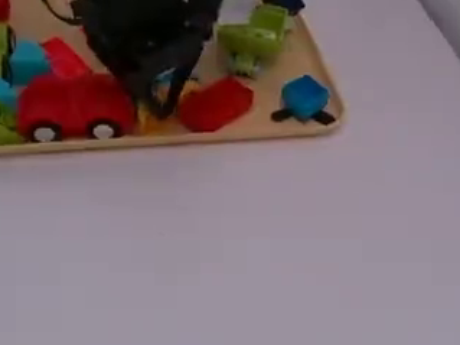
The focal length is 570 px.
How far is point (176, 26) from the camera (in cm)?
41.6
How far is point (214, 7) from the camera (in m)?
0.443
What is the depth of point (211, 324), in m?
0.377
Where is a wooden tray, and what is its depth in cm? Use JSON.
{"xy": [32, 22], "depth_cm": 60.3}
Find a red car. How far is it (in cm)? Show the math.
Position in the image: (84, 107)
Edges: (17, 109), (134, 106)
Span in the image = √((134 − 17)² + (109 − 106)²) = 117 px
Real span ≈ 9.5 cm
Distance from the camera = focal length × real span ÷ span in the image = 570 × 9.5 ÷ 117 = 46.3 cm
